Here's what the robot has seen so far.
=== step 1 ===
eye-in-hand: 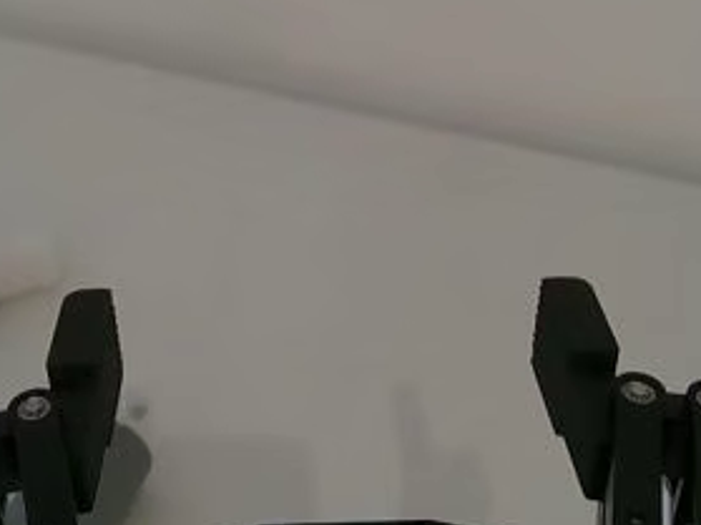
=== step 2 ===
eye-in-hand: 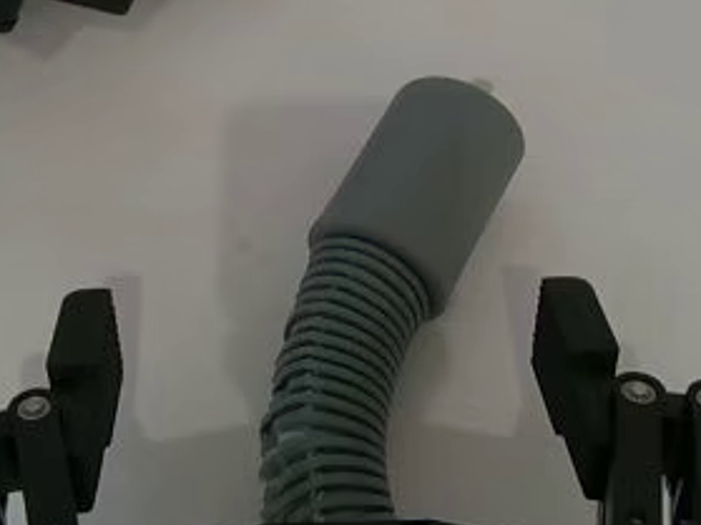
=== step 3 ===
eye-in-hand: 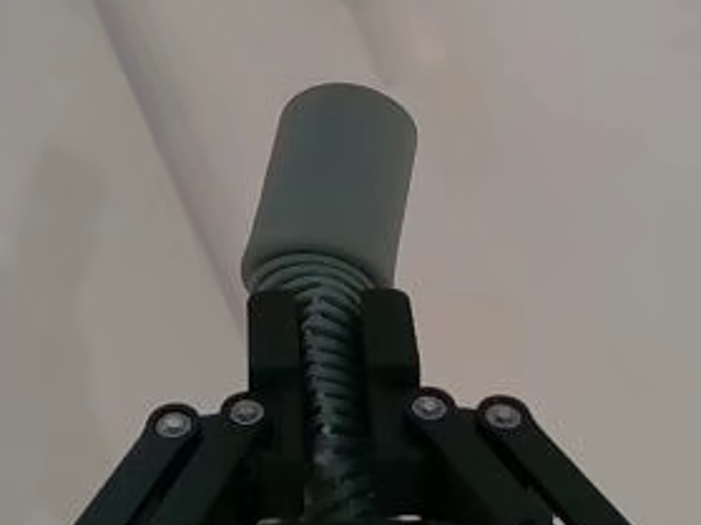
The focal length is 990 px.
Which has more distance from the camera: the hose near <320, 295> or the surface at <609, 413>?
The surface at <609, 413>
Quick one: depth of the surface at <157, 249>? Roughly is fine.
349 millimetres
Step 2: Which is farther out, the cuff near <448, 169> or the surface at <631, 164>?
The surface at <631, 164>
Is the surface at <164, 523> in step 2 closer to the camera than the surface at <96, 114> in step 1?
Yes
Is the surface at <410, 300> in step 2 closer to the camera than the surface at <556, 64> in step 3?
Yes
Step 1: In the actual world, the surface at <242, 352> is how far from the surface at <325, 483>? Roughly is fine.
54 millimetres
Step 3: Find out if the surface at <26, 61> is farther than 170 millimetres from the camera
Yes
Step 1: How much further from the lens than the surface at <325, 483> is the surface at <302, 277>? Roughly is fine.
54 millimetres
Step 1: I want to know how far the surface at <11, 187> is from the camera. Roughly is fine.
370 millimetres
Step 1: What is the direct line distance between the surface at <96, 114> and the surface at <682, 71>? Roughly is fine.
232 millimetres
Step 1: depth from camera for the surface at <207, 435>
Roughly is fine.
298 millimetres
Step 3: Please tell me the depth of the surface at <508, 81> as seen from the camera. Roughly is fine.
361 millimetres
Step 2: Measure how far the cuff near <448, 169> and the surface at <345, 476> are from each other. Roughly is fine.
56 millimetres
